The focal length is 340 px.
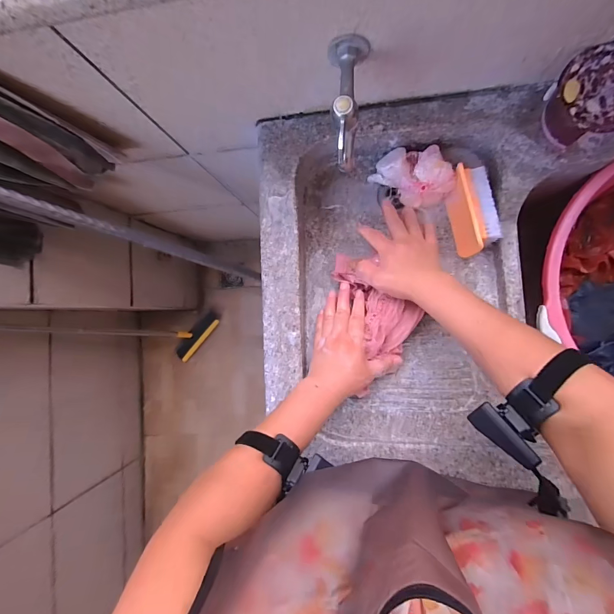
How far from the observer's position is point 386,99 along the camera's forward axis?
0.492m

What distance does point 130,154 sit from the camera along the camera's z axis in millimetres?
611

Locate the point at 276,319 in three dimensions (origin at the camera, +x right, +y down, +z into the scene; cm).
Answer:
(-4.6, 1.9, 52.2)

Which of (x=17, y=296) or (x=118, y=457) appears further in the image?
(x=118, y=457)

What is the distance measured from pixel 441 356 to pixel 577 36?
42.1cm

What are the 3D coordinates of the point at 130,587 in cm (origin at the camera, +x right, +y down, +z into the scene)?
(-14.2, 22.6, 27.4)

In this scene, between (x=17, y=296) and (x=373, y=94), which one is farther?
(x=17, y=296)

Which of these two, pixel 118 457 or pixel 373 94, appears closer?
pixel 373 94

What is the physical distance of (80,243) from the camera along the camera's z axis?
800mm

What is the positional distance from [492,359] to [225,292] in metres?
1.150

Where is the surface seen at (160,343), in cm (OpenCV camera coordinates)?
(-59.0, 14.6, 136.4)

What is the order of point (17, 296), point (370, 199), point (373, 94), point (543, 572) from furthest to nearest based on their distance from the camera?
point (17, 296) > point (370, 199) > point (373, 94) > point (543, 572)

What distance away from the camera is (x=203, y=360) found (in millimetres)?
1402

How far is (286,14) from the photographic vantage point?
13.65 inches

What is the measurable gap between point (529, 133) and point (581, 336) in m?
0.349

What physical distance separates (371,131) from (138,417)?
54.67 inches

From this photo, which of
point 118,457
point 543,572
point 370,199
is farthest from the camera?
point 118,457

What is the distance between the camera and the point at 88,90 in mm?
456

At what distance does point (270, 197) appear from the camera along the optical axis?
20.82 inches

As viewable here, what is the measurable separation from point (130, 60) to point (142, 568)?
1.758ft

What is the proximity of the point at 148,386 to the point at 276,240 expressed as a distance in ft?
3.760

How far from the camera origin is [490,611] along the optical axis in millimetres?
181

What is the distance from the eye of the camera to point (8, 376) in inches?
36.20
